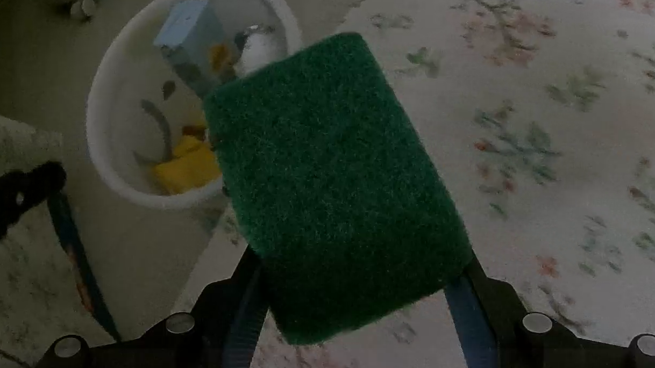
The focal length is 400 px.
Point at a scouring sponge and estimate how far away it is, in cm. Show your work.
Position in the image: (333, 186)
Endpoints: (239, 229), (423, 146)
Span in pixels = √((423 − 239)² + (229 − 146)²) = 202 px
True span ≈ 4.6 cm
Depth = focal length × true span / span in pixels = 400 × 4.6 / 202 = 9.1 cm
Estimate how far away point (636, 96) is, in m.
0.17
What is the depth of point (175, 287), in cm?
53.0
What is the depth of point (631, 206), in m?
0.16
